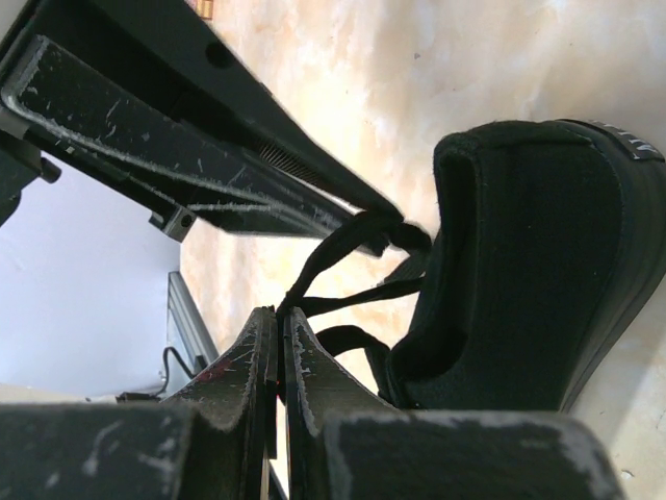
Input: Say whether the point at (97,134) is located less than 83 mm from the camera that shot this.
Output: no
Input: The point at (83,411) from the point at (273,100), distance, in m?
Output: 0.130 m
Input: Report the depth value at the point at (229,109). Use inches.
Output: 5.5 in
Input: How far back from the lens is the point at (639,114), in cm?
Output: 15.3 cm
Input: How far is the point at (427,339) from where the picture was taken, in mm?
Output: 163 mm
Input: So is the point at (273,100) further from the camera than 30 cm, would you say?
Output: no
